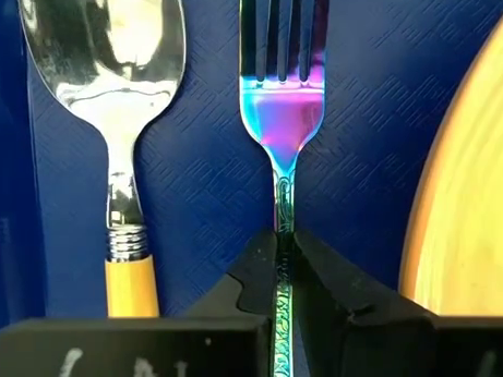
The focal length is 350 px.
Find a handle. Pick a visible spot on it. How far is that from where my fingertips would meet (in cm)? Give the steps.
Where the fingertips would meet: at (278, 245), depth ≈ 11.0 cm
Handle: at (130, 278), depth ≈ 11.1 cm
Ahead = object depth - fingertip depth = 11.1 - 11.0 = 0.1 cm
Right of the fingertips ≈ -4.7 cm
Down from the fingertips ≈ 1.1 cm
Distance = √(ahead² + right² + down²) = √(0.1² + (-4.7)² + 1.1²) = 4.8 cm
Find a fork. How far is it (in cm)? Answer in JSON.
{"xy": [280, 95], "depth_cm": 10.3}
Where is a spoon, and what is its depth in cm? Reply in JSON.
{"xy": [104, 28], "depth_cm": 10.2}
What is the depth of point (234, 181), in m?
0.114
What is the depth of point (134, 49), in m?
0.104
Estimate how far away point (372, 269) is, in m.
0.114
